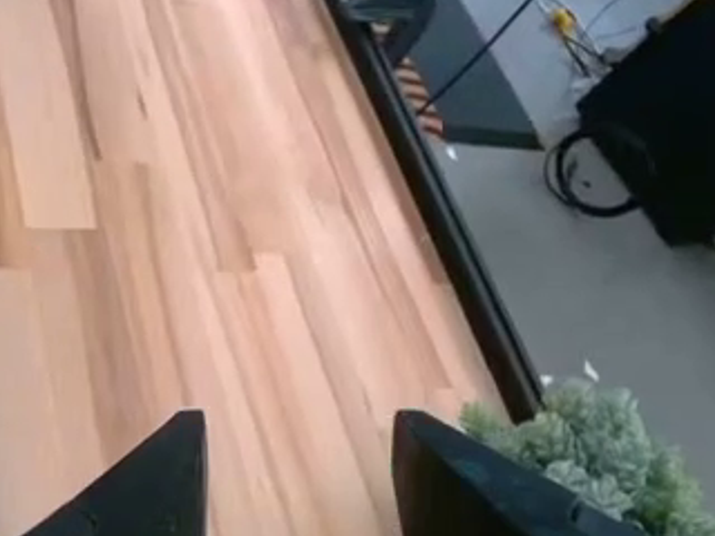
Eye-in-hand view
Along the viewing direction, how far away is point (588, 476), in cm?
32.5 cm
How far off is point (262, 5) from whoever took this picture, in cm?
63.1 cm
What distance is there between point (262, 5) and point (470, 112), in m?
1.918 m
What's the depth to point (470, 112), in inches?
97.6 in
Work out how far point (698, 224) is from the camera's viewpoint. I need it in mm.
2443 mm
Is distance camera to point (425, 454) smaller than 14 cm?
yes
